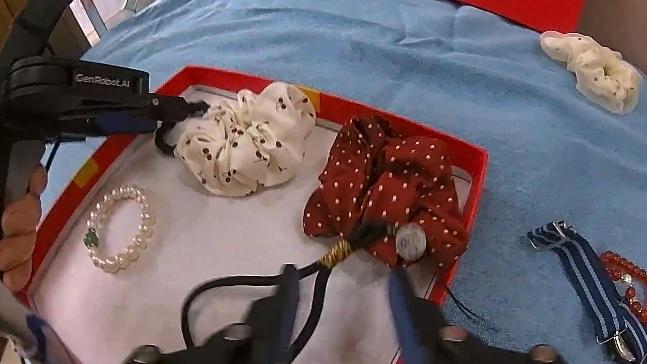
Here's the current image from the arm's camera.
Query: I'm curious, which is larger in real life, the round pendant or the white cherry scrunchie at (247, 143)?
Result: the white cherry scrunchie
Query: With respect to the red-rimmed box at (479, 168), does the cream scrunchie at (595, 72) appear down or up in the frame?
Result: up
Query: The white cherry scrunchie at (247, 143) is the target. Which way does the red-rimmed box at (479, 168) have to move in the image to reach it, right or left?
Result: left
Query: Someone wants to drag the round pendant to the cream scrunchie at (595, 72). Do they drag it right or left in the picture?
Result: right
Query: Horizontally in the photo, is the path from the white cherry scrunchie at (247, 143) to the red dotted scrunchie at (388, 173) to the right or to the left?
Result: right
Query: To place the white cherry scrunchie at (247, 143) at the round pendant, would a person move it down or up in the picture?
Result: down
Query: The red dotted scrunchie at (388, 173) is staying where it is; to get the cream scrunchie at (595, 72) there, must it go farther from the camera or closer to it?
Result: closer
Query: Which way, up or down in the image, would the cream scrunchie at (595, 72) have to slide to end up at the red dotted scrunchie at (388, 173)?
Result: down
